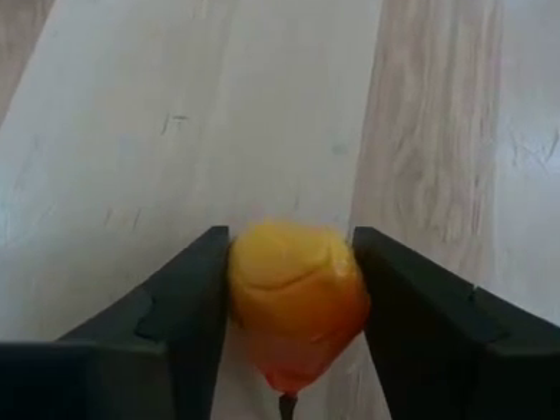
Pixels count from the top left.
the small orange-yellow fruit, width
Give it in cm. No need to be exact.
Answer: 3 centimeters.
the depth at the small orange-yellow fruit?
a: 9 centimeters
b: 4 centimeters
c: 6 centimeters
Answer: a: 9 centimeters
